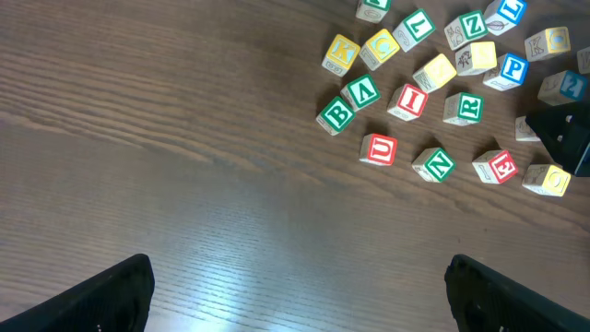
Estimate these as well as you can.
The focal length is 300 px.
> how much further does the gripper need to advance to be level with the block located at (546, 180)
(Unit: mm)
238 mm forward.
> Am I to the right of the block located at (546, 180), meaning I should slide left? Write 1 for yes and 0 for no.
0
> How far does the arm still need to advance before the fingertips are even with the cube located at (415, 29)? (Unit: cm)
30.2 cm from the fingertips.
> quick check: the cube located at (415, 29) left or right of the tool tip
right
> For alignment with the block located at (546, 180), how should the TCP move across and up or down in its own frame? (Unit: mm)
It's 295 mm right and 97 mm down in the gripper's frame.
